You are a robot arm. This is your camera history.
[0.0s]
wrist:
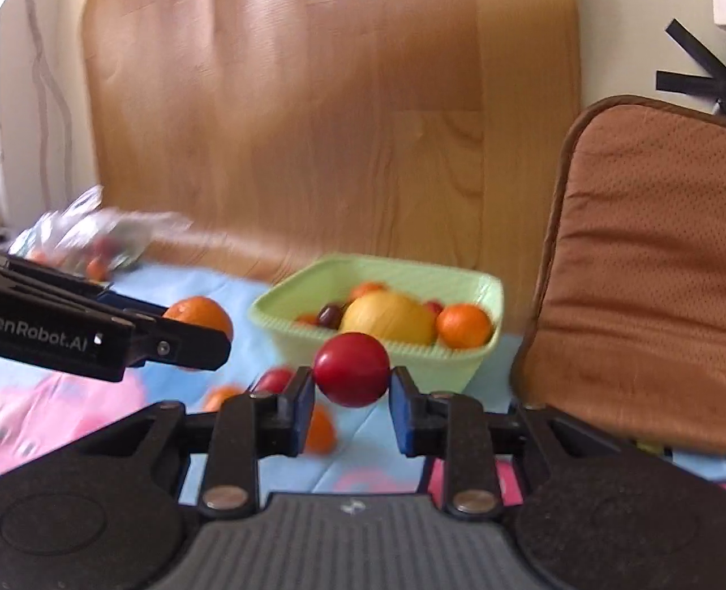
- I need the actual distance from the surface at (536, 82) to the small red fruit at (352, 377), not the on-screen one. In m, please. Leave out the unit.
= 0.315
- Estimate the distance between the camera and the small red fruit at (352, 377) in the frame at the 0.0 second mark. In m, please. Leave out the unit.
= 0.137
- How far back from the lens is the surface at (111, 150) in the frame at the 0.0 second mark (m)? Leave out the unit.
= 0.615
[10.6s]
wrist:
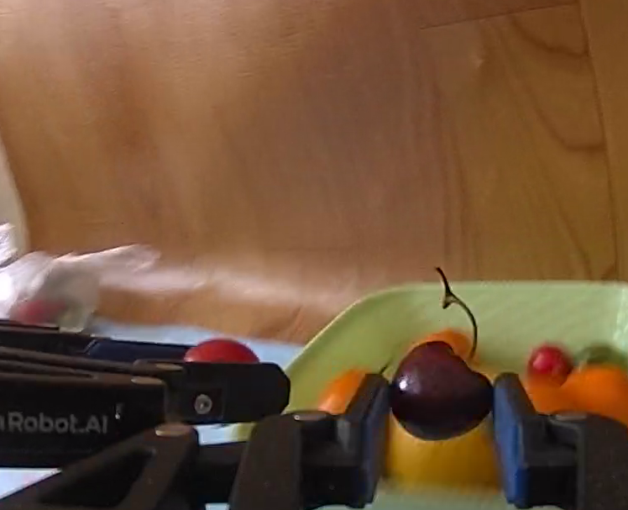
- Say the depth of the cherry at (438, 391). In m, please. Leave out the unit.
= 0.136
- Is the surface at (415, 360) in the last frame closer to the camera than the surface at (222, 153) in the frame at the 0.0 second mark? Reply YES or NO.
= YES
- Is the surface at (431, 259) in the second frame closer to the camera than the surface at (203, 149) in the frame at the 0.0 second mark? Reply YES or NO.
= YES
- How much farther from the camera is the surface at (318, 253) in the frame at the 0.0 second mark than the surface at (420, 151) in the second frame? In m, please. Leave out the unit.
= 0.120
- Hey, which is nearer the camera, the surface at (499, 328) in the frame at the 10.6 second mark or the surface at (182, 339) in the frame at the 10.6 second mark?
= surface at (499, 328) in the frame at the 10.6 second mark
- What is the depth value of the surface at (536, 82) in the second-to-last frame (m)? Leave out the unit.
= 0.312
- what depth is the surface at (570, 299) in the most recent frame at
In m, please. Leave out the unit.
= 0.317
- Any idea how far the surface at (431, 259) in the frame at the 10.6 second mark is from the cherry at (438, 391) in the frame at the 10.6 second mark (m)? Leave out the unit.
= 0.283
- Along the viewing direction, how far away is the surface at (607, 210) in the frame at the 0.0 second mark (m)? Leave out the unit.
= 0.324
